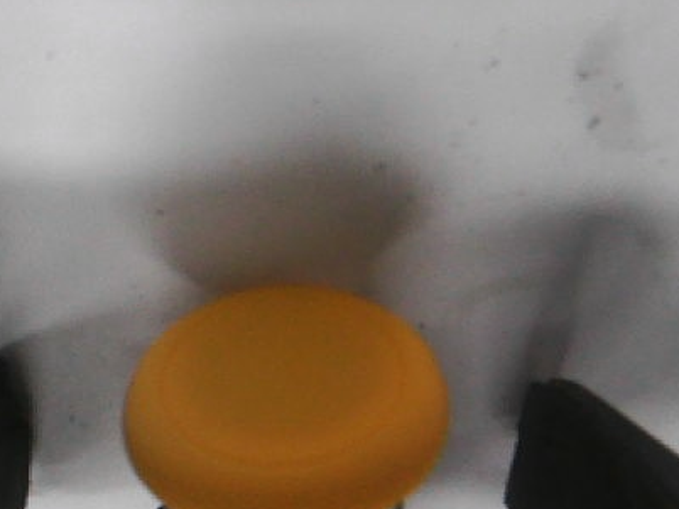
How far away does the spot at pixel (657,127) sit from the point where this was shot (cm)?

10.6

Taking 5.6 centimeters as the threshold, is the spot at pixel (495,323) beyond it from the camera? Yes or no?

yes

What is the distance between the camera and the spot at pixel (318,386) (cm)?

9.3

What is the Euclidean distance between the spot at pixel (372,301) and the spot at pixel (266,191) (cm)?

2.2

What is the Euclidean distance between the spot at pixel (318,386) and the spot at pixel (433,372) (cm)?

1.4

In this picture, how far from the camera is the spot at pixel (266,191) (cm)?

10.4

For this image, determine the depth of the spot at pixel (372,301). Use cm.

11.4

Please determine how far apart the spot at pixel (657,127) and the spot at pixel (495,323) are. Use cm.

3.3

